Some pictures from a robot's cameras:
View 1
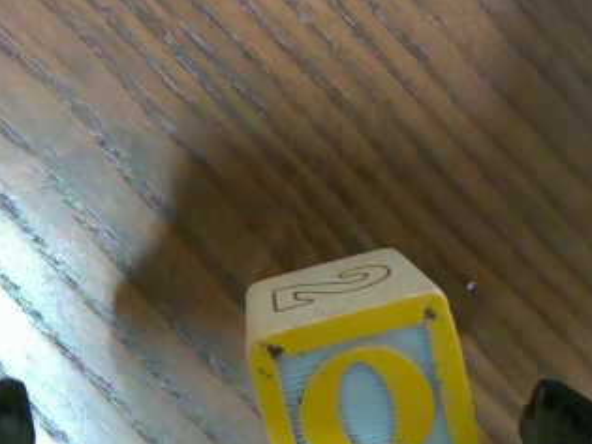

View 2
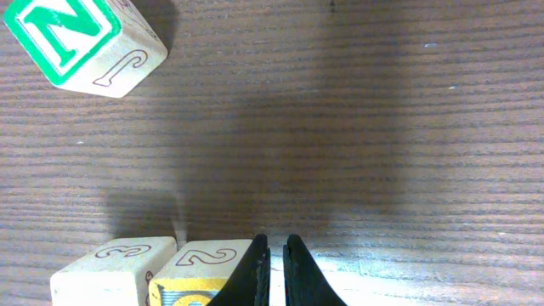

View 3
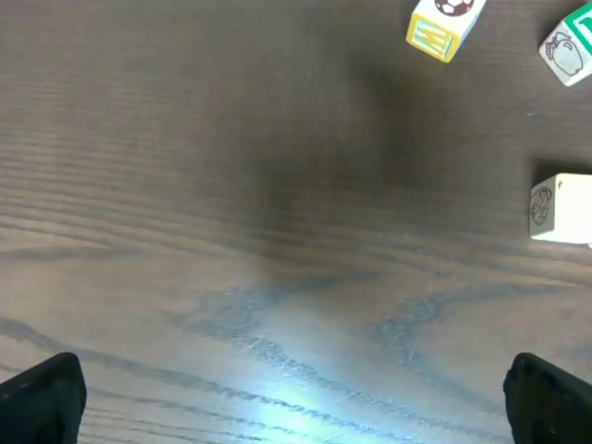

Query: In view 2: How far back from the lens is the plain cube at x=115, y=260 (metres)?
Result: Somewhere near 0.10 m.
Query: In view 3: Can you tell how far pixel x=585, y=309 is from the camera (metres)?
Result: Its depth is about 0.23 m.
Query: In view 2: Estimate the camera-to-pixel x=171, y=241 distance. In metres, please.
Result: About 0.11 m.
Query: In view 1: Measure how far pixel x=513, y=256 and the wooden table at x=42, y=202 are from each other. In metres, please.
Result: ~0.09 m
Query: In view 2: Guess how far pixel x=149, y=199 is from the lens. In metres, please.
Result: Approximately 0.12 m.
